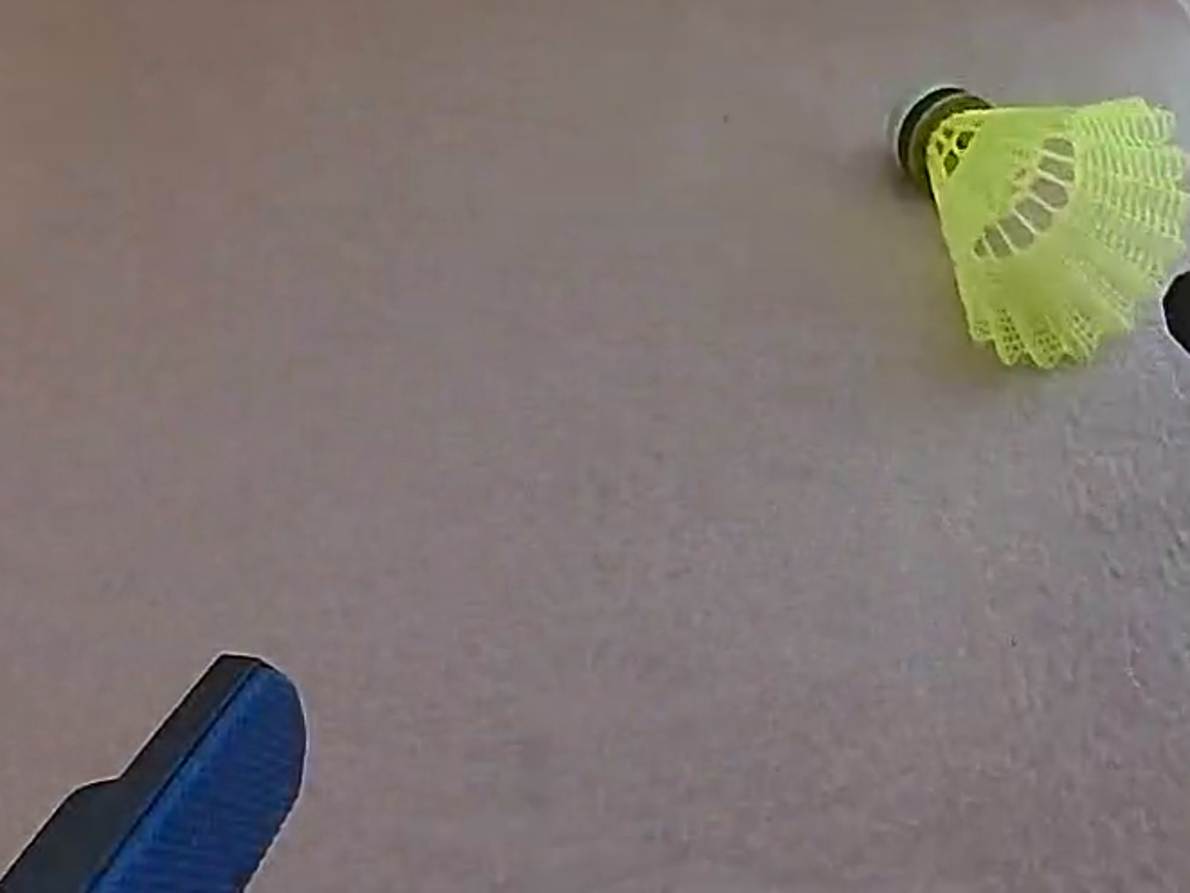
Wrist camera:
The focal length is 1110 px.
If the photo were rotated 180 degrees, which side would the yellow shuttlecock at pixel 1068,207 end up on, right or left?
left

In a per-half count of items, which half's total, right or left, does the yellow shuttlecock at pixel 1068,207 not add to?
left

